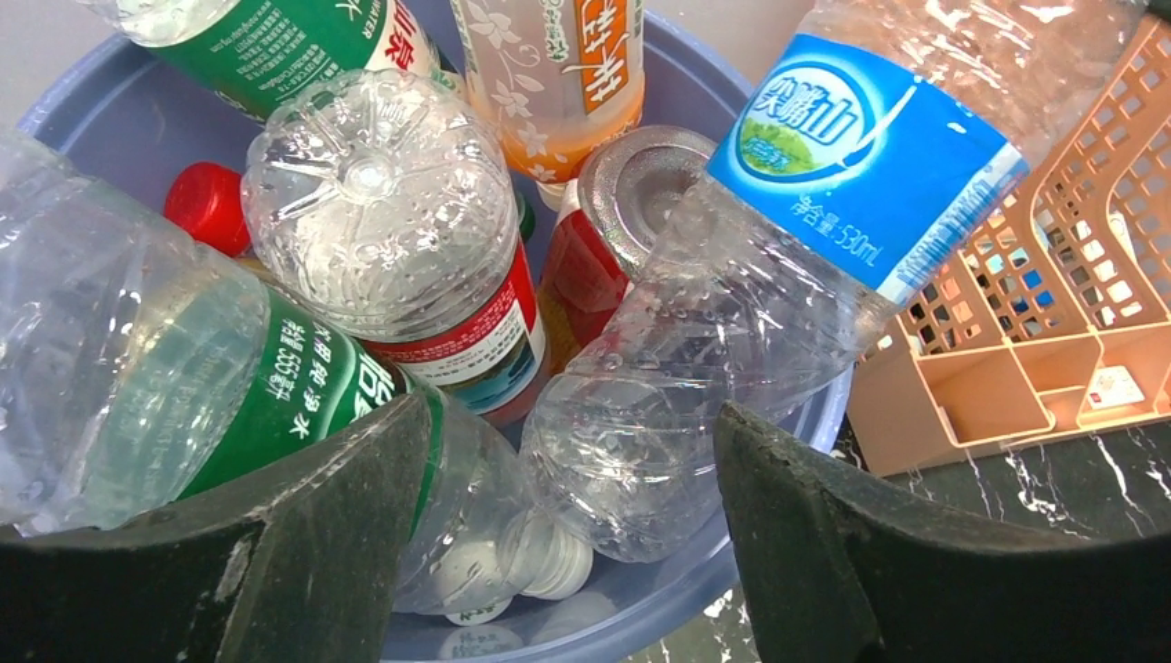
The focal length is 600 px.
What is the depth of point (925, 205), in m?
0.102
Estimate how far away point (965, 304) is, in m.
0.464
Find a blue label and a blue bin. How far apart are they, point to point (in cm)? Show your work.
Blue label: pixel (876, 169), depth ~ 10.2 cm
Blue bin: pixel (136, 123), depth ~ 17.4 cm
Offset across the image ~ 18.5 cm
Depth offset = 17.4 - 10.2 = 7.2 cm
Straight-line distance = sqrt(offset across the image**2 + depth offset**2) = sqrt(18.5**2 + 7.2**2) = 19.9 cm
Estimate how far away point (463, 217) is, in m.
0.140
